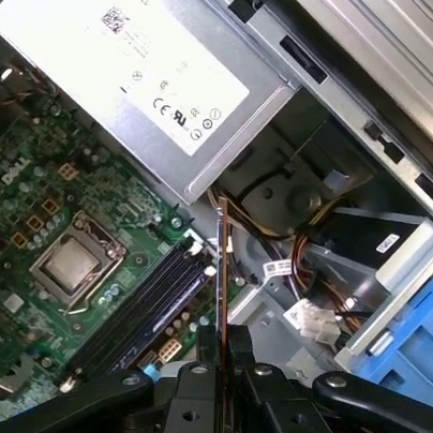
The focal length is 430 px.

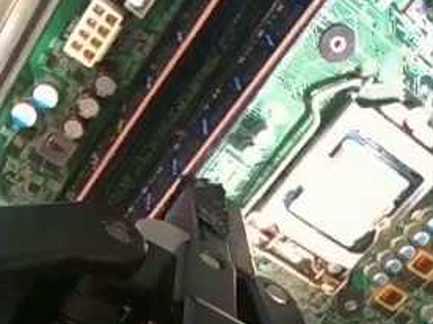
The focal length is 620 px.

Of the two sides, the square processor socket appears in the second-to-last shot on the left.
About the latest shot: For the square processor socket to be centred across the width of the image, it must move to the left.
